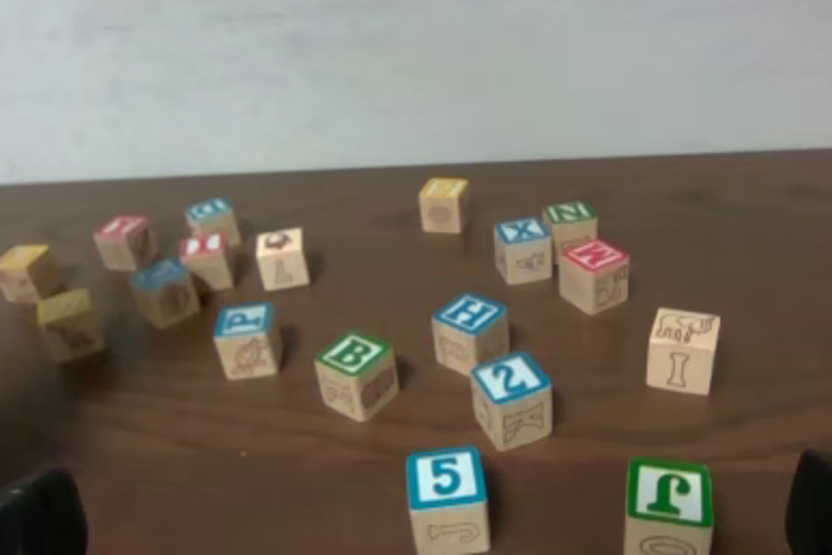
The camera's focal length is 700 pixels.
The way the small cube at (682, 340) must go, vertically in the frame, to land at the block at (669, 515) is down.
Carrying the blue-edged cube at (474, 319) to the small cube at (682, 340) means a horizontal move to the right in the frame.
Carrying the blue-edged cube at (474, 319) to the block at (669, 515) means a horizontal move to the right in the frame.
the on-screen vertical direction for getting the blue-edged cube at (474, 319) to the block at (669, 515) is down
